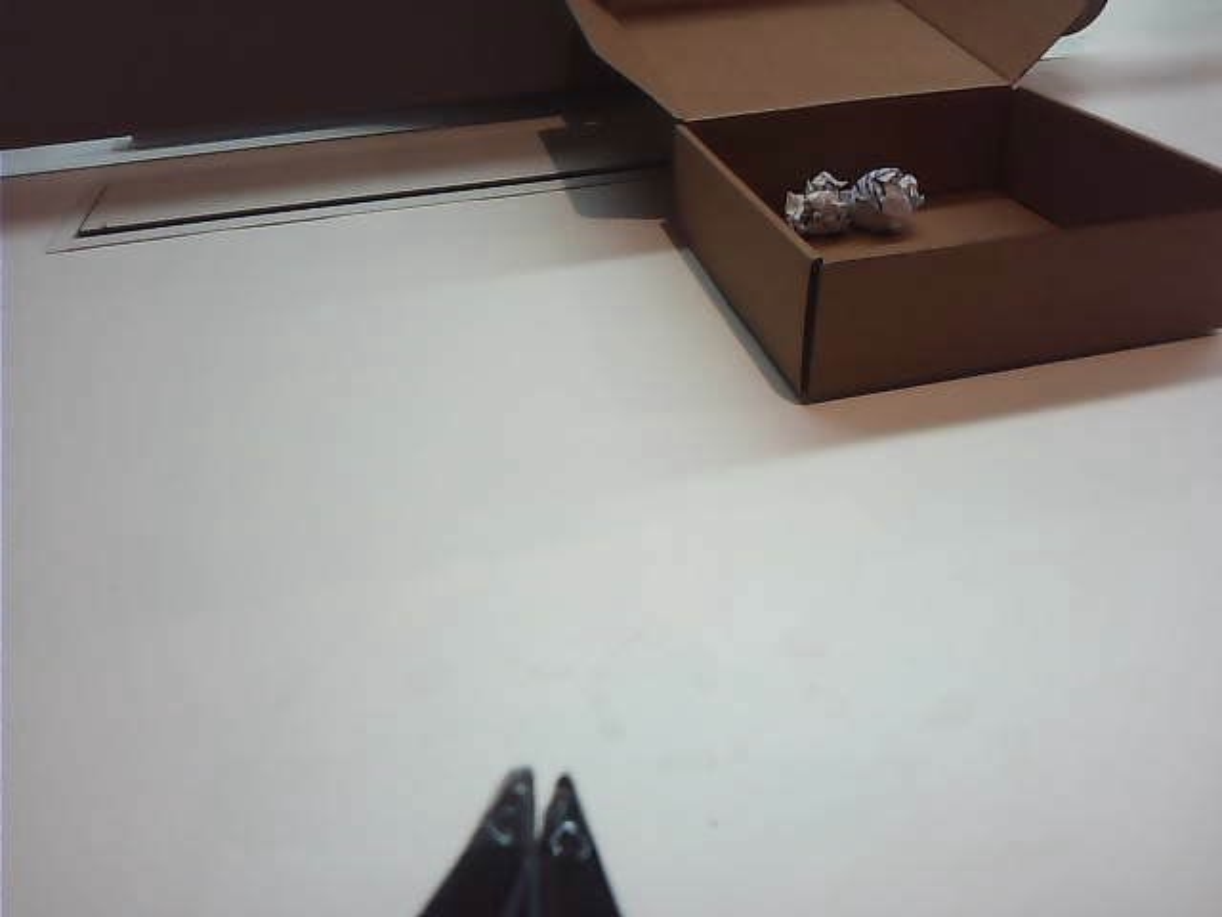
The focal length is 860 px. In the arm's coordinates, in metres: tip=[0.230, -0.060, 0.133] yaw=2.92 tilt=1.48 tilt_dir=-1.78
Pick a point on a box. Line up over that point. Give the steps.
Box: at (1062, 239)
Spot straight below the gripper: below the picture
Error right in the picture ≈ 0.171 m
Error up in the picture ≈ 0.276 m
Picture right, in the arm's axes = (cos(yaw), sin(yaw)) = (cos(2.92), sin(2.92)) = (-0.976, 0.220)
Picture up, in the arm's axes = (-sin(yaw), cos(yaw)) = (-0.220, -0.976)
Move = error right × picture right + error up × picture up = 0.171 × (-0.976, 0.220) + 0.276 × (-0.220, -0.976) = (-0.228, -0.232) m
Target = tip + move = (0.230, -0.060) + (-0.228, -0.232) = (0.002, -0.292) m
Distance to move = √((-0.228)² + (-0.232)²) = 0.325 m
Lined up before moving (within 0.02 m)? 0.325 ≥ 0.02, so no
